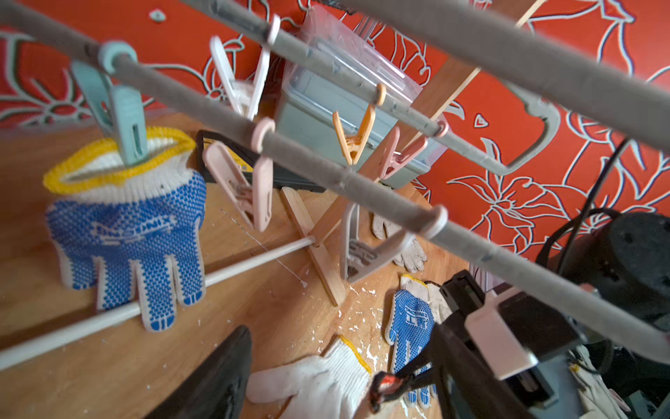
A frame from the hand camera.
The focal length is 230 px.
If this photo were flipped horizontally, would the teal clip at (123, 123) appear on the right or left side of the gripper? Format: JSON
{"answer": "right"}

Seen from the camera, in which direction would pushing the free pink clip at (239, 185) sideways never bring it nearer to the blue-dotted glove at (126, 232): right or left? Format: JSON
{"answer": "right"}

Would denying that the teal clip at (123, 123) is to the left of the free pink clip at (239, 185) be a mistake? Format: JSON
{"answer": "yes"}

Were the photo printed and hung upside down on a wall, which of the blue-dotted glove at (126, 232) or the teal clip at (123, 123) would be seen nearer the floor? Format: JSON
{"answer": "the teal clip"}

